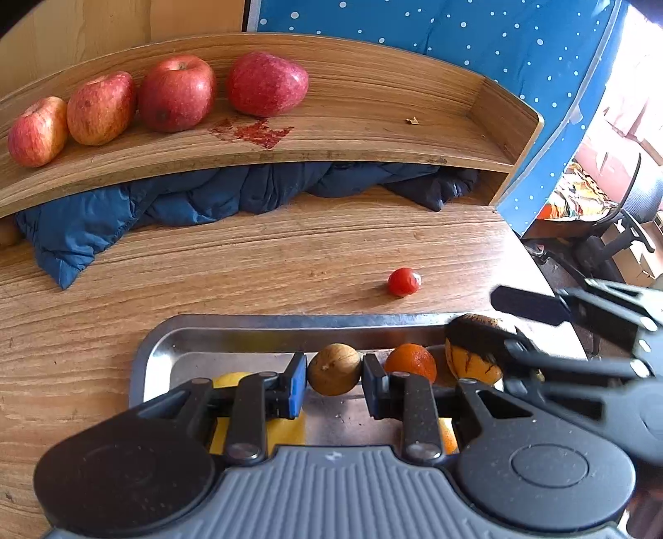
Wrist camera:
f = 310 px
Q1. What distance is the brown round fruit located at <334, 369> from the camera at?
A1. Close to 136 millimeters.

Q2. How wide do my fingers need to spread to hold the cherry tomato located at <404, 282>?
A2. About 27 millimeters.

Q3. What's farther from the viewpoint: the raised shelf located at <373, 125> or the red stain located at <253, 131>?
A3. The raised shelf, it's more distant.

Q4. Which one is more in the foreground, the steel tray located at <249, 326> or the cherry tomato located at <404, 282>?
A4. That's the steel tray.

